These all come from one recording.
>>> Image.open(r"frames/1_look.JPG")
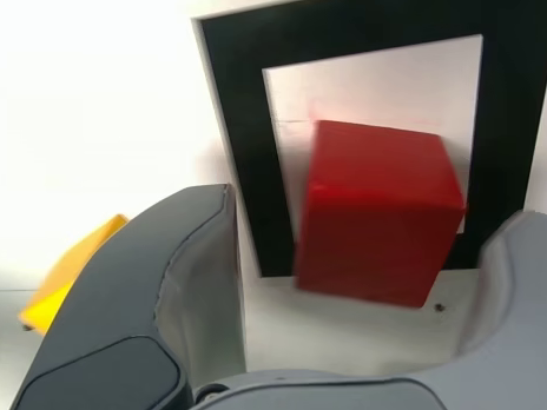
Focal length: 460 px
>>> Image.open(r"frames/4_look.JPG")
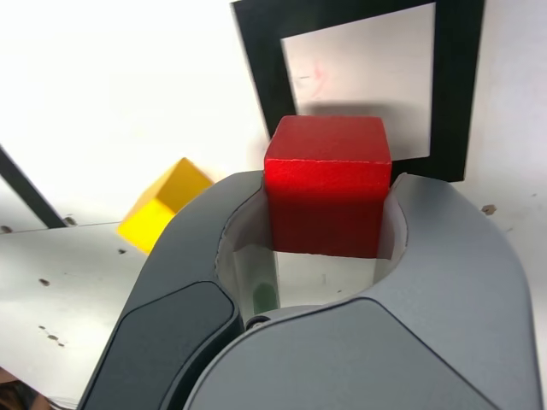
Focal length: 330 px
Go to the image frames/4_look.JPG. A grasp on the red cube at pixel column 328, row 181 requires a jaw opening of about 4 cm.
